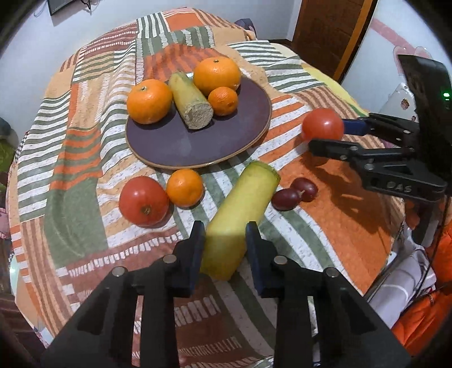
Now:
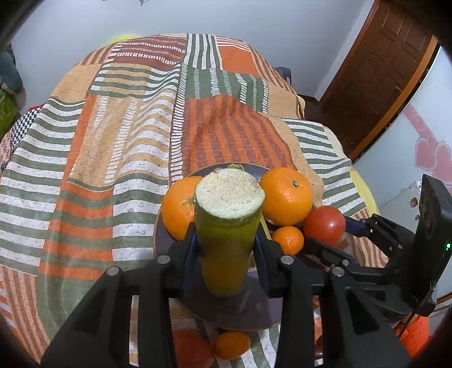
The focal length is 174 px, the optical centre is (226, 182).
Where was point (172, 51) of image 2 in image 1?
[127, 35]
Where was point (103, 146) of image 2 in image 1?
[90, 105]
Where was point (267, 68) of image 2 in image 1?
[212, 18]
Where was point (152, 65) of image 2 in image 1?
[114, 49]
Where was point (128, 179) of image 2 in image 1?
[108, 108]
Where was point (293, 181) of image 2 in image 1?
[214, 60]
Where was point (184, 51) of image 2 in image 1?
[137, 31]
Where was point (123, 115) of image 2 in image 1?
[100, 85]
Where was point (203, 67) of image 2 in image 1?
[154, 35]
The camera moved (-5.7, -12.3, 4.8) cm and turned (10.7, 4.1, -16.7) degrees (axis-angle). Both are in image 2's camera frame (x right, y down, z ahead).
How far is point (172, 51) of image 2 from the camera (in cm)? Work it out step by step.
Same point in image 1: (127, 35)
Lens distortion: too large to triangulate
Depth by eye ~ 33.9 cm
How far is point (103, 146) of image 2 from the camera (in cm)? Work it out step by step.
Same point in image 1: (90, 105)
Lens distortion: too large to triangulate
Depth by eye ~ 19.5 cm
